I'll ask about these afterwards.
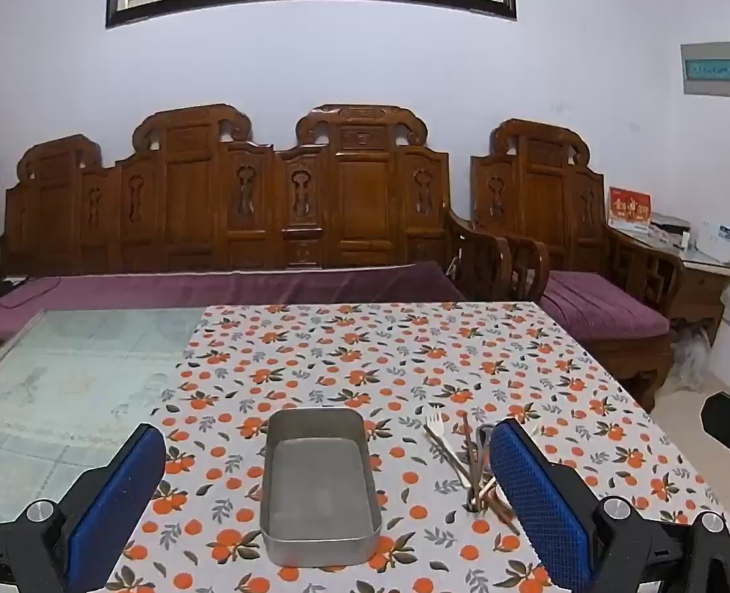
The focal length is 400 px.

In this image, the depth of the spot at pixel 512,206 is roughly 163 cm.
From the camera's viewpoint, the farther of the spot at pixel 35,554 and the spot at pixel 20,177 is the spot at pixel 20,177.
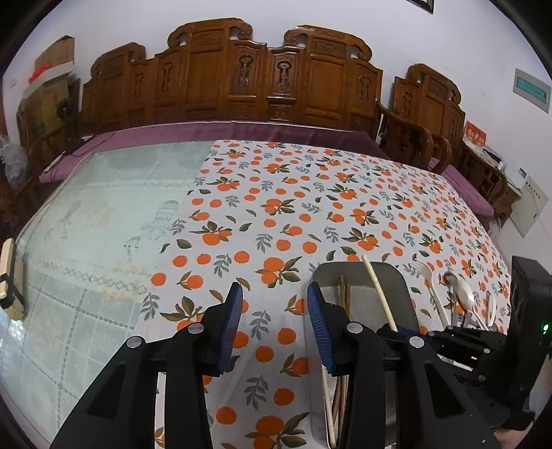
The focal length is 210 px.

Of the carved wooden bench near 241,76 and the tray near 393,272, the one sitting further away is the carved wooden bench.
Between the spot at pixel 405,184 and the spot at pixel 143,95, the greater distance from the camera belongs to the spot at pixel 143,95.
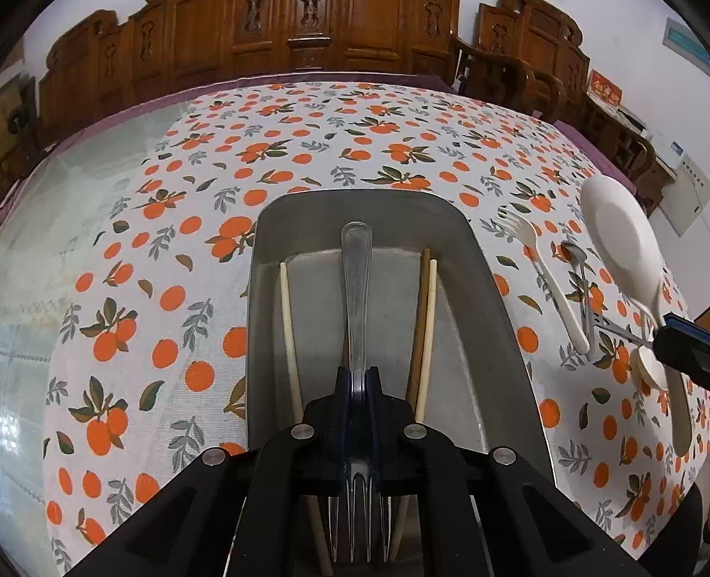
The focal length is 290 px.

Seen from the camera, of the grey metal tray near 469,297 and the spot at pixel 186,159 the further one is the spot at pixel 186,159.
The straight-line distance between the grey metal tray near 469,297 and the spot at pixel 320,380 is 10 cm.
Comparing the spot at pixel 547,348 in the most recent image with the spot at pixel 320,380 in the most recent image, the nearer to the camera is the spot at pixel 320,380 in the most recent image.
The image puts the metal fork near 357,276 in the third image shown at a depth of 16 cm.
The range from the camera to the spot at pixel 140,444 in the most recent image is 12 cm.
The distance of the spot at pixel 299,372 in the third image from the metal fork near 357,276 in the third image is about 6 cm.
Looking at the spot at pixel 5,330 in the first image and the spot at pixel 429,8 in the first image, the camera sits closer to the spot at pixel 5,330 in the first image.
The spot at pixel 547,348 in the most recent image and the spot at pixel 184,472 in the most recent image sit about 23 cm from each other.
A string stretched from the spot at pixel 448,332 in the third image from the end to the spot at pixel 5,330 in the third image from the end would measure 137 cm.
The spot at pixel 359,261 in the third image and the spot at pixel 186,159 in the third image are 28 cm apart.
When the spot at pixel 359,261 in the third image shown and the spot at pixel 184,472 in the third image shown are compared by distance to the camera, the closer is the spot at pixel 184,472 in the third image shown.
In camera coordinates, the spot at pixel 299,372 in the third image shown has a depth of 16 cm.
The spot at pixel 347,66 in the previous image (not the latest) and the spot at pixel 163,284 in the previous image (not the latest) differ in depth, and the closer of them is the spot at pixel 163,284 in the previous image (not the latest).
